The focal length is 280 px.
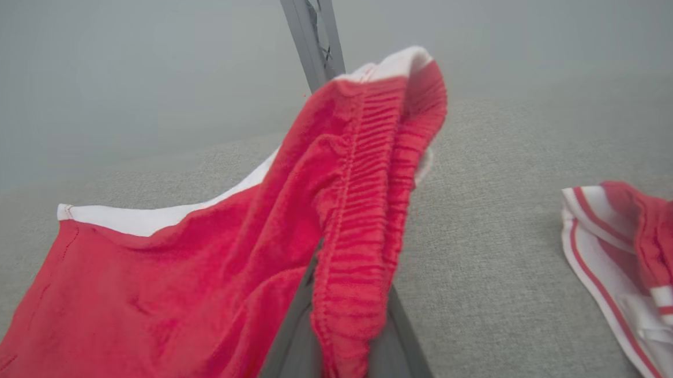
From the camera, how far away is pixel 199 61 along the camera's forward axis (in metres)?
0.499

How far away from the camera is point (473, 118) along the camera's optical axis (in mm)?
227

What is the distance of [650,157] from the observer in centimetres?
16.0

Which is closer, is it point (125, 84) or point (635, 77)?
point (635, 77)

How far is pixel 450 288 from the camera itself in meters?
0.135

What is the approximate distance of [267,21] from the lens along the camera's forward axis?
456mm

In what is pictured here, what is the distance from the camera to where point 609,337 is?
0.345 ft

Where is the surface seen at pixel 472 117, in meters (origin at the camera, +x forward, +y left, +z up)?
(0.229, -0.107, 0.056)

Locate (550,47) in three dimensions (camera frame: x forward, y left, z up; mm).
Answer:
(457, -340, 226)

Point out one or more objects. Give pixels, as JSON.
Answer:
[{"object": "gathered elastic waistband", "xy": [366, 227]}]

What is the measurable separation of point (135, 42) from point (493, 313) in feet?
1.986

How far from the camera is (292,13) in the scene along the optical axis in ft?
1.470

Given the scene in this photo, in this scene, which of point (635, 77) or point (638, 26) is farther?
point (638, 26)

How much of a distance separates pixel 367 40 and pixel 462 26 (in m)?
0.145

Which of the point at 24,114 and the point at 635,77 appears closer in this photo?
the point at 635,77

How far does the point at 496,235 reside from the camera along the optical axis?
14.8 cm

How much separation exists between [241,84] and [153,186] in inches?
12.32

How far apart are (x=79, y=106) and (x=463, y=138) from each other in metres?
0.695
